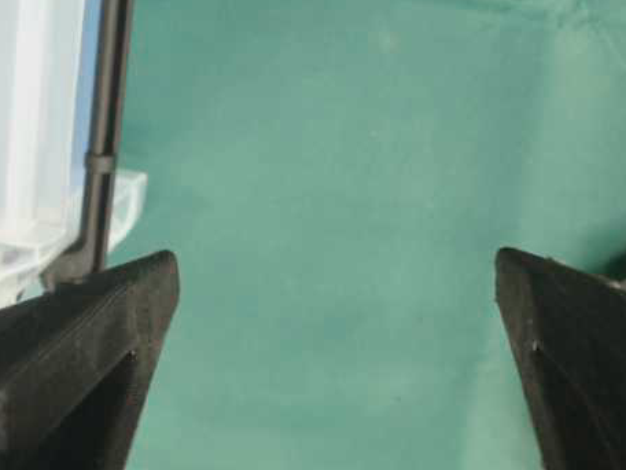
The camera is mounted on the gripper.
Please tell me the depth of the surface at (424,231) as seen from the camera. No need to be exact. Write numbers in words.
thirty-eight centimetres

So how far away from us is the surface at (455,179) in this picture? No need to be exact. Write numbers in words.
thirty-eight centimetres

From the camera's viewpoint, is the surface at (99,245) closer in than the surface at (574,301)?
no

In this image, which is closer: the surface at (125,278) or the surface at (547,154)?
the surface at (125,278)

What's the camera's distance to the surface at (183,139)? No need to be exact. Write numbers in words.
thirty-eight centimetres

